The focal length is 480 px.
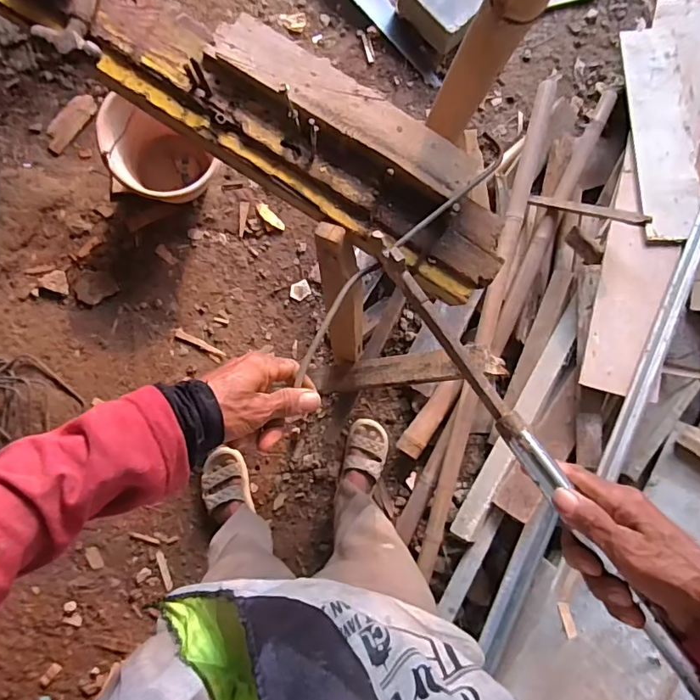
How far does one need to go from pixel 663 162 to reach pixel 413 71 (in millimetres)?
789

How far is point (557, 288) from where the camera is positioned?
1327 millimetres

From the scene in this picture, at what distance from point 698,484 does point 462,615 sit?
69.3 cm

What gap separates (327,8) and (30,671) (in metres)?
2.125

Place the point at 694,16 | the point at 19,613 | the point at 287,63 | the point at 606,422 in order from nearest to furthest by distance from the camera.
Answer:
the point at 287,63 < the point at 606,422 < the point at 19,613 < the point at 694,16

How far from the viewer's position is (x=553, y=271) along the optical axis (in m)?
1.361

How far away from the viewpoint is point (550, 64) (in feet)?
5.071

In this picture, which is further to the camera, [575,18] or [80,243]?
[575,18]

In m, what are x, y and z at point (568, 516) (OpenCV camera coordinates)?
(0.175, 0.132, 0.380)

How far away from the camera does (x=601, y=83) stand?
154.9 centimetres

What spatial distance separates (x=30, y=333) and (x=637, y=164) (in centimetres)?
175.9

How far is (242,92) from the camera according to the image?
0.555m

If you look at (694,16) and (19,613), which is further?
(694,16)

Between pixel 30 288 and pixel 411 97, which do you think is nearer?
pixel 30 288

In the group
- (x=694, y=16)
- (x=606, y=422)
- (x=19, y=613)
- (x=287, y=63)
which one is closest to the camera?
(x=287, y=63)

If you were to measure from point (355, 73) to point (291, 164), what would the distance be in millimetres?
1151

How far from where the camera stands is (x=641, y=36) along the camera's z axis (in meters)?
1.434

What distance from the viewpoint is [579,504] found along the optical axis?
37.8 centimetres

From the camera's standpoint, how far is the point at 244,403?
385mm

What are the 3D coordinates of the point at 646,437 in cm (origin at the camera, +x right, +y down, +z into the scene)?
(77.9, 22.9, 124.9)

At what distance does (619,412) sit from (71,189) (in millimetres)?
1565

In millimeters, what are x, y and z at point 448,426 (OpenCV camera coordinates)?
(266, 205, 1288)

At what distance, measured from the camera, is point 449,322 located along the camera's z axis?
1.352 meters
